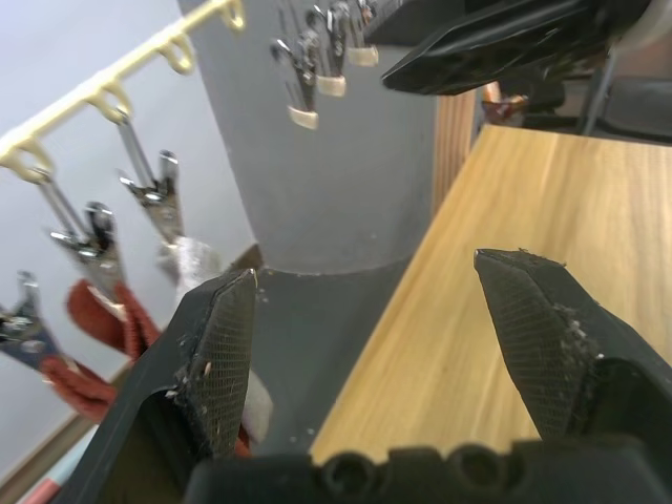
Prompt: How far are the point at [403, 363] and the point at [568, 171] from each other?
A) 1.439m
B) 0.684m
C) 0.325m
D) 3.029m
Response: C)

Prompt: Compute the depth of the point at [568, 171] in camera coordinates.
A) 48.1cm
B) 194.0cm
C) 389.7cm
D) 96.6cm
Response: A)

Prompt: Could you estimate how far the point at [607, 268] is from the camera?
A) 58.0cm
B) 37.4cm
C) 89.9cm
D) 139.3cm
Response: B)

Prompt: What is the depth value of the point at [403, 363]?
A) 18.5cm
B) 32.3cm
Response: B)

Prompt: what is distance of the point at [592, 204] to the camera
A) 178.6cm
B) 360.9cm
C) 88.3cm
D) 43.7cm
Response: D)

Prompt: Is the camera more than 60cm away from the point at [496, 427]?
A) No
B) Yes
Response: A)

